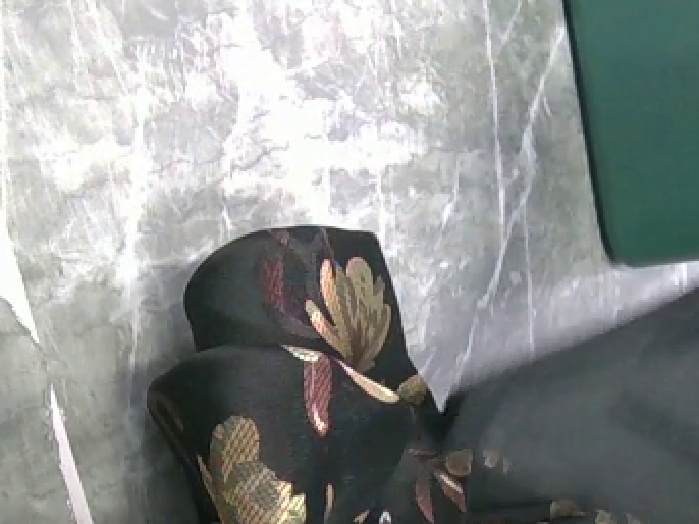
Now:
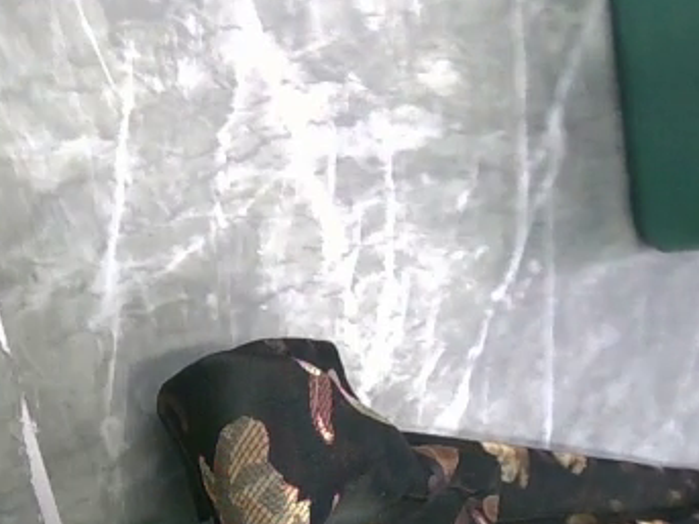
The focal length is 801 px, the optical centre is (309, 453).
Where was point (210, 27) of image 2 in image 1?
[214, 44]
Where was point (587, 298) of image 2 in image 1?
[564, 310]
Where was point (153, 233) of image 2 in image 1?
[168, 234]
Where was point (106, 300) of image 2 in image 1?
[126, 296]
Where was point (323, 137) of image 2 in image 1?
[318, 150]
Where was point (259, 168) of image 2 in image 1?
[262, 176]
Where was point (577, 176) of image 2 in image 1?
[549, 194]
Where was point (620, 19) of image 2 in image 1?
[581, 49]
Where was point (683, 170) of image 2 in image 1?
[647, 188]
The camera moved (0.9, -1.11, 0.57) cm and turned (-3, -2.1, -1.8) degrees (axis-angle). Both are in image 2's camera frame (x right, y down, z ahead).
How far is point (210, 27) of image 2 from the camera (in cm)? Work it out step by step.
Match in image 1: (214, 44)
Lens distortion: small
Without the rotation = (214, 44) rotated by (3, 2.1, 1.8) degrees = (255, -11)
Disparity in x = 255 - 210 = 45 px
Pixels from centre = 255 - 309 = -54 px
Depth = (focal length * move right - pixels from centre * move ahead) / disparity = (801 * 0.9 - (-54) * 0.57) / 45 = (720.9 - (-30.78)) / 45 = 751.68 / 45 = 16.7 cm
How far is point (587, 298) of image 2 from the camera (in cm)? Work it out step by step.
Match in image 1: (564, 310)
Lens distortion: small
Without the rotation = (564, 310) rotated by (3, 2.1, 1.8) degrees = (605, 273)
Disparity in y = 273 - 298 = -25 px
Pixels from centre = 273 - 453 = -180 px
Depth = (focal length * move down - pixels from centre * move ahead) / disparity = (801 * (-1.11) - (-180) * 0.57) / (-25) = (-889.11 - (-102.6)) / (-25) = -786.51 / (-25) = 31.5 cm
